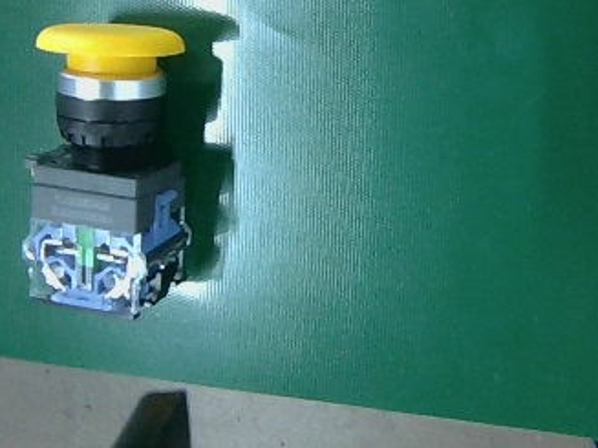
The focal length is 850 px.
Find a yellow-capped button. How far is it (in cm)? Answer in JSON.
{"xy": [103, 50], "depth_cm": 22.8}
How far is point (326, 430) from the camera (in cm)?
32.9
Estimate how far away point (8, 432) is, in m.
0.360
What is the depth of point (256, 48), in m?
0.245
